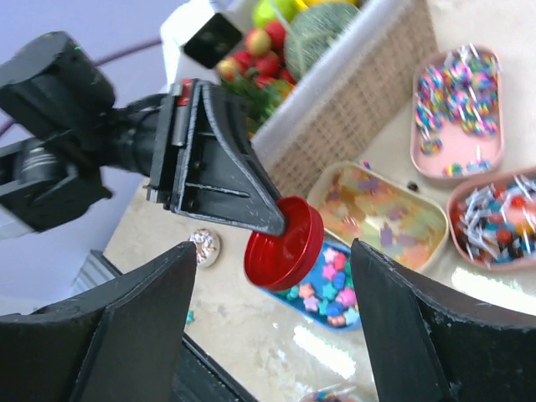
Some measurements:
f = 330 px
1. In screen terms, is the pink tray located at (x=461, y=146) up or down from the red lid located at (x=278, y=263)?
up
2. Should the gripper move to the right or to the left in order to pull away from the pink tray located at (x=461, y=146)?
left
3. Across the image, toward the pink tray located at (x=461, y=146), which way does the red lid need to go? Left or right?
right
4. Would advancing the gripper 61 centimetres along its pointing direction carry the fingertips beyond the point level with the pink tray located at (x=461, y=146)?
yes
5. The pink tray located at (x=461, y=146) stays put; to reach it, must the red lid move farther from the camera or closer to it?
farther
